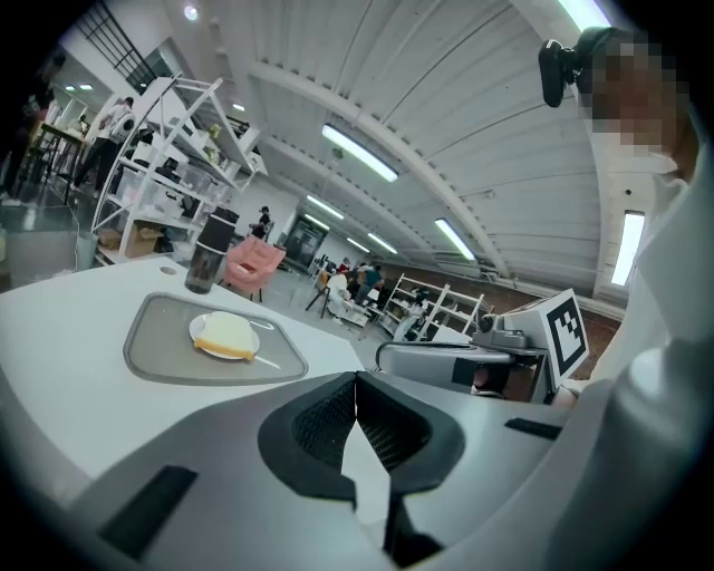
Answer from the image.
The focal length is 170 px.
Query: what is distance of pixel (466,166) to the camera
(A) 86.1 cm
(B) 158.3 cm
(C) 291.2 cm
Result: B
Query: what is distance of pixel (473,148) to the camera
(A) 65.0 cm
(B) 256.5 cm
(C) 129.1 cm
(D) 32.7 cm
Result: C
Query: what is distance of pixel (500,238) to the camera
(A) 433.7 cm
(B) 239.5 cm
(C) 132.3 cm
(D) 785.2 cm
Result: B
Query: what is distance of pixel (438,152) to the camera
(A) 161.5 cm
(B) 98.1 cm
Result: A
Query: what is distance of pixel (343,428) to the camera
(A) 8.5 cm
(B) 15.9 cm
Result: A
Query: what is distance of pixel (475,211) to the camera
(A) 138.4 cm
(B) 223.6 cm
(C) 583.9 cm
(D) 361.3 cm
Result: B
